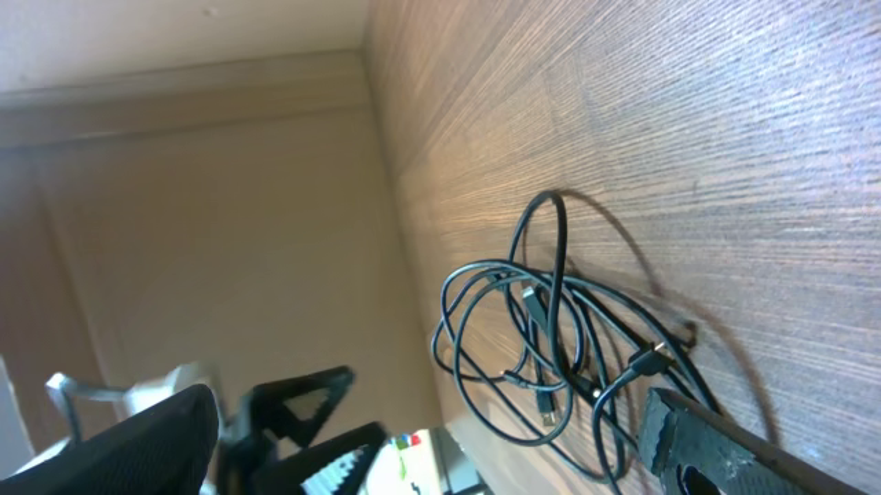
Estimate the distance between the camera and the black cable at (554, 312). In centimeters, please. Roughly 30.4 centimetres
